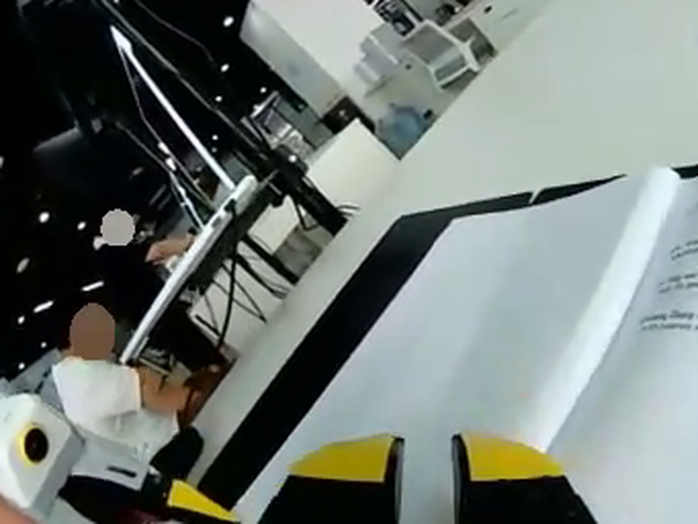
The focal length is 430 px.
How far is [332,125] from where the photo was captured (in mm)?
4504

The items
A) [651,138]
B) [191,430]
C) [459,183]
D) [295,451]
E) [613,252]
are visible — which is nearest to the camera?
[613,252]

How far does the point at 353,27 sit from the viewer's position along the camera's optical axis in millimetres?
4096

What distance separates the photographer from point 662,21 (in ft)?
0.788

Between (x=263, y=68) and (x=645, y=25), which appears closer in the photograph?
(x=645, y=25)

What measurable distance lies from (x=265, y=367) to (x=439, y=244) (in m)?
0.216

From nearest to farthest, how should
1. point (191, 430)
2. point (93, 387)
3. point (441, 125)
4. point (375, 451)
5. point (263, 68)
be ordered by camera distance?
1. point (375, 451)
2. point (191, 430)
3. point (441, 125)
4. point (93, 387)
5. point (263, 68)

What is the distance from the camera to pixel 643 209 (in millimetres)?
128

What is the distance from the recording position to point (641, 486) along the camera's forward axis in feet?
0.228

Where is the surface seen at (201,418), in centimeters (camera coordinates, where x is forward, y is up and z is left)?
(46.4, -18.1, 17.7)

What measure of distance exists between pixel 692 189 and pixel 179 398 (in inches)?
60.80

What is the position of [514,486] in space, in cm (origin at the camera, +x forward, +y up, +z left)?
(7.7, -4.8, -3.3)

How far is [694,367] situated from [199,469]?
391 millimetres

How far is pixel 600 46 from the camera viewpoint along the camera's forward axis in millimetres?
307

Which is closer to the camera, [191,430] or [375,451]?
[375,451]

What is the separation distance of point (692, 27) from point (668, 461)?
296 millimetres

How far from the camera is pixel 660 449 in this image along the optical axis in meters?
0.072

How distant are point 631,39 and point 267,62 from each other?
4976mm

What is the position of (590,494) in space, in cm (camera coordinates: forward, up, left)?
(7.9, -5.6, -5.4)

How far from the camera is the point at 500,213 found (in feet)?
0.781

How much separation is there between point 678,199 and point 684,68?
13.9 centimetres

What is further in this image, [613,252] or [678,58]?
[678,58]

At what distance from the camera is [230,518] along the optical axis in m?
0.227
